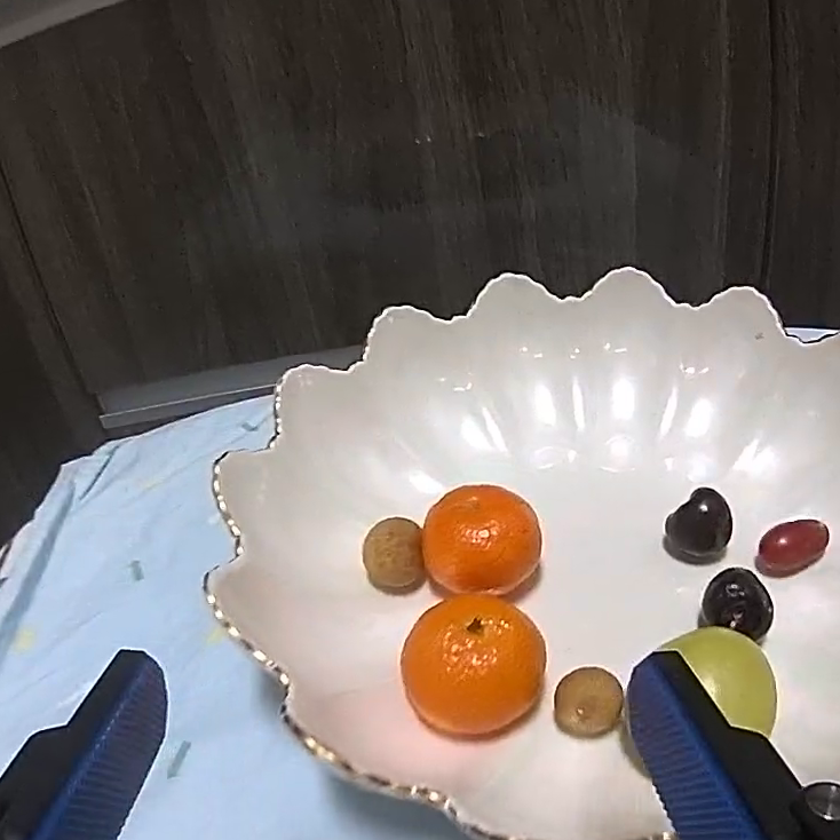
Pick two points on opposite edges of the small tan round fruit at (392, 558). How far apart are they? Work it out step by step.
Actual size ≈ 2.8 cm
Edges: (388, 519), (396, 590)
Size in pixels = sqrt((396 - 388)^2 + (590 - 519)^2) = 71 px
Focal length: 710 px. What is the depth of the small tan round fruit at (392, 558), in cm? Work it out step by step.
Distance from the camera = focal length * actual size / size in pixels = 710 * 2.8 / 71 = 28.0 cm
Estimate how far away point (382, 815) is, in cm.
21.3
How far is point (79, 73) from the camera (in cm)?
40.3
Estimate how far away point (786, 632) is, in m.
0.23
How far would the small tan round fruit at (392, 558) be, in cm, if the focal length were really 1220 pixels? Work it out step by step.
Distance from the camera = focal length * actual size / size in pixels = 1220 * 2.8 / 71 = 48.1 cm
